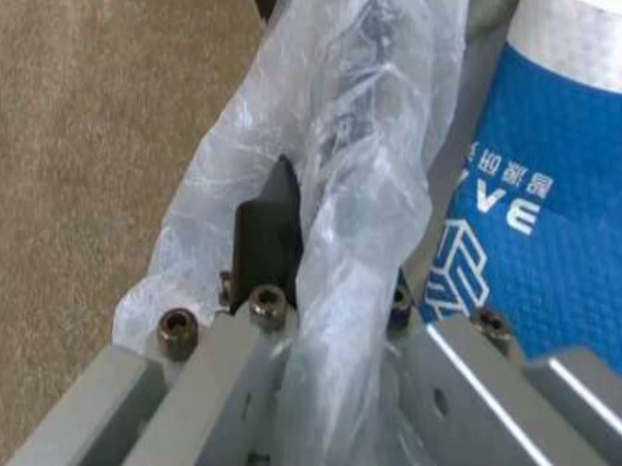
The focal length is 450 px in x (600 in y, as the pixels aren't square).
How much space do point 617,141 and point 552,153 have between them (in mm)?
17

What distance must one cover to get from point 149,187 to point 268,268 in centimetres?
29.4

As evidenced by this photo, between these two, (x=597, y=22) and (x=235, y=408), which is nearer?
(x=235, y=408)

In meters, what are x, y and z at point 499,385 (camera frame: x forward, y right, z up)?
(0.083, 0.032, -0.020)

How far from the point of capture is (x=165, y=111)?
39.4cm

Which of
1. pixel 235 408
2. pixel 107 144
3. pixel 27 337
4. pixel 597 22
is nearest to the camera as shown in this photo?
pixel 235 408

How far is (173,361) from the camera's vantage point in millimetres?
93

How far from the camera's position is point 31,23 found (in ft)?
1.230

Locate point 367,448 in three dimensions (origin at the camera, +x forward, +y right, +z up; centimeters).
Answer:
(9.8, 1.2, -3.4)

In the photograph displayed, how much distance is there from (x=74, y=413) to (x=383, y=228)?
0.231 feet

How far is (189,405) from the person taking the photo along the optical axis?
0.244ft

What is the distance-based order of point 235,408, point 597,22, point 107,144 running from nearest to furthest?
point 235,408 < point 597,22 < point 107,144

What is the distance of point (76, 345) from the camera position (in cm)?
33.1

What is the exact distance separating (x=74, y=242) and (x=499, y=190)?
0.317m

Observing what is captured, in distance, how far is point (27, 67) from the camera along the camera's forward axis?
0.366 m

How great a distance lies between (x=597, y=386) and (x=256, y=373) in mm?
61

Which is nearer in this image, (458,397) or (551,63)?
(458,397)

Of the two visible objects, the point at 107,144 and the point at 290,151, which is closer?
the point at 290,151

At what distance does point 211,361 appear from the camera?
83 millimetres

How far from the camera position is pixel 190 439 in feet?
0.226

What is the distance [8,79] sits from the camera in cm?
35.8

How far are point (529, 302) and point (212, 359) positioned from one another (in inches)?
4.52

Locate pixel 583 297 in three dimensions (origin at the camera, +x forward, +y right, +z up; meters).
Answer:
(0.153, 0.085, -0.015)
